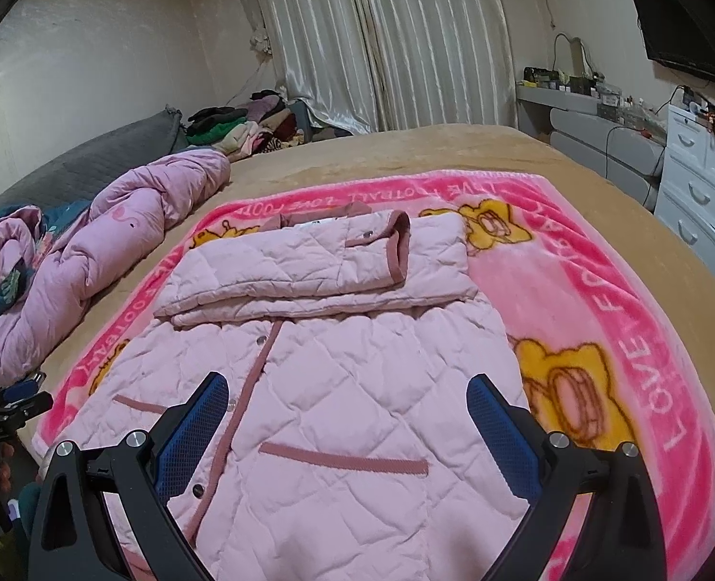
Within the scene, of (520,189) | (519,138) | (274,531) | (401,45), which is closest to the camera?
(274,531)

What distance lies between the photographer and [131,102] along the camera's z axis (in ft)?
4.49

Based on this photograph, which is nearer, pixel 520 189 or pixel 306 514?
pixel 306 514

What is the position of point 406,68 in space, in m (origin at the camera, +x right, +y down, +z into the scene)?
(0.459, -1.984, 2.077)

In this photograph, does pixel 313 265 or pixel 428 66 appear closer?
pixel 313 265

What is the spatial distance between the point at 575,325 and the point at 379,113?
2.65m

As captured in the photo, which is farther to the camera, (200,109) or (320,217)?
(200,109)

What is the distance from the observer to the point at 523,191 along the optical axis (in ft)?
1.91

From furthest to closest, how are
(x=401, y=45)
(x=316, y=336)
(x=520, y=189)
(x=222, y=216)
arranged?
(x=401, y=45)
(x=222, y=216)
(x=520, y=189)
(x=316, y=336)

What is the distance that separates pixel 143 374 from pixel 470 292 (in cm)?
45.1

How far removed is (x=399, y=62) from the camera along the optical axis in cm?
204.5

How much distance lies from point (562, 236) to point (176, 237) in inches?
43.22

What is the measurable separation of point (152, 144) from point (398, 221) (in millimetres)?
1977

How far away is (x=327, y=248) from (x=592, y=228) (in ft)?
1.67

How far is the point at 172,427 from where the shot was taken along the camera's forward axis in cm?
7.1

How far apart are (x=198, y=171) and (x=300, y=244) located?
96.6cm

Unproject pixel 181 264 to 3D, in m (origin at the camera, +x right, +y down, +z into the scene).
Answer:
(-0.344, -0.052, 0.506)

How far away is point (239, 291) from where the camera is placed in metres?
0.38

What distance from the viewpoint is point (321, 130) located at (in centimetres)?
243.4

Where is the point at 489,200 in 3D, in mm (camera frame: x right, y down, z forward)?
(279, -191, 563)

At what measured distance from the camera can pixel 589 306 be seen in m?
0.31

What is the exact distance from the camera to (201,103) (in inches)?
85.42

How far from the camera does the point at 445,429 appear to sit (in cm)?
21.9
